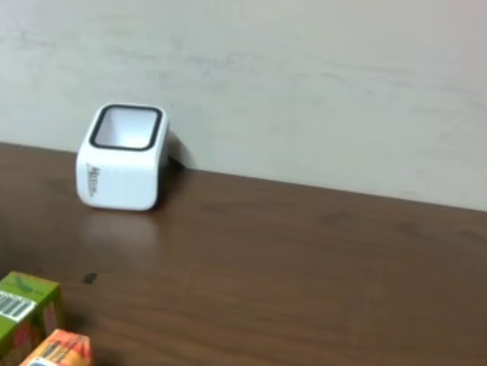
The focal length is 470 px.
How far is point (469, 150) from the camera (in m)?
0.548
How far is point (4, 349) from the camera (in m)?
0.257
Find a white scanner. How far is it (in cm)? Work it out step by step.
Position in the image: (122, 159)
Endpoints: (78, 152), (165, 160)
Size in the image = sqrt((165 - 78)^2 + (160 - 152)^2) = 87 px
True size: about 9.0 cm
Distance from the camera = focal length * true size / size in the image = 470 * 9.0 / 87 = 48.6 cm
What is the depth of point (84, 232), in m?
0.465
